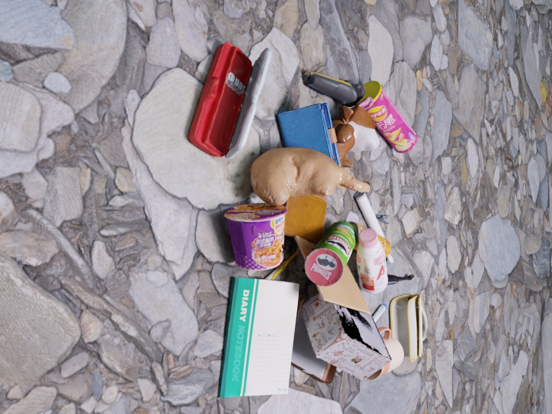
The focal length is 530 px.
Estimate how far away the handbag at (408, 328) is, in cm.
140.7
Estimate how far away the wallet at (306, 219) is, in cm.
107.4
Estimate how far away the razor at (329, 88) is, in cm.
115.9
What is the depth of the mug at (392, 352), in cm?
123.5
